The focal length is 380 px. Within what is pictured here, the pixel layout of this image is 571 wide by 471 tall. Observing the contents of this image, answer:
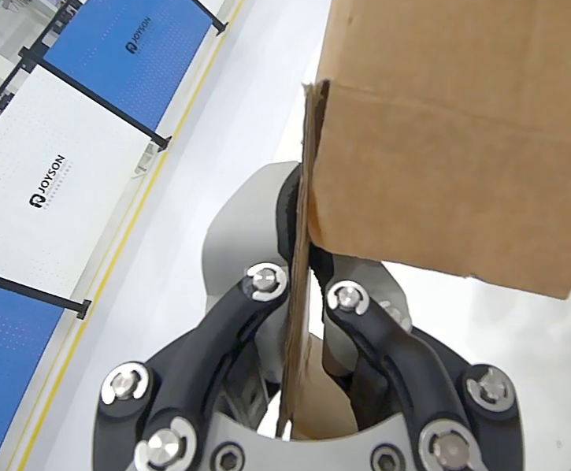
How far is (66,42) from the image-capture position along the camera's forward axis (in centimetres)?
251.6

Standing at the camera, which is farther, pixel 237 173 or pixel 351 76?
pixel 237 173

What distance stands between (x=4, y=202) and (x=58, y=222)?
0.319 m

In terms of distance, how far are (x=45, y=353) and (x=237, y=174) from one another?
5.393ft

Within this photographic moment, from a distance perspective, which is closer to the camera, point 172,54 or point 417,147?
point 417,147

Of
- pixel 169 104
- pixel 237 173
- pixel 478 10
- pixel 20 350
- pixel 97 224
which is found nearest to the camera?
pixel 478 10

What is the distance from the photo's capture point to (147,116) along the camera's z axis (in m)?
2.858

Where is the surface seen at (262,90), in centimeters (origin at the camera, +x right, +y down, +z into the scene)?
(-14.2, -89.1, 225.8)

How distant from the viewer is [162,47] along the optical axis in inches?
116.57

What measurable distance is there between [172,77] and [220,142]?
111.9 centimetres

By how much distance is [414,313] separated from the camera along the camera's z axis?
1.192 feet

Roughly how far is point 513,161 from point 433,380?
2.23 inches

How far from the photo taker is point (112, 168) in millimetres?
2676

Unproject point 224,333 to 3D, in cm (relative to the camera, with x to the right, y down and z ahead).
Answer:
(-1.3, 2.1, 8.3)

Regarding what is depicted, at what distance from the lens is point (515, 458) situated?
0.217 ft

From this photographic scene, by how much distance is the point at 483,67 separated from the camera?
0.267 ft

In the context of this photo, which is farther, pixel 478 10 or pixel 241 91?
pixel 241 91

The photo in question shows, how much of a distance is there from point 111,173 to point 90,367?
1.278 m

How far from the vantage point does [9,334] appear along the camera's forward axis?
227.6cm

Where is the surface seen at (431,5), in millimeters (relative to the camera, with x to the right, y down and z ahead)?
(33, -51, 77)

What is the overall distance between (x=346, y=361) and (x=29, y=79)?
3013 mm

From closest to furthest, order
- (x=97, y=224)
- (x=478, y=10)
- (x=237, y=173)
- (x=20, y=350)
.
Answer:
(x=478, y=10) → (x=237, y=173) → (x=20, y=350) → (x=97, y=224)

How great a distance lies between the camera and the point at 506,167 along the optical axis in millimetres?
90
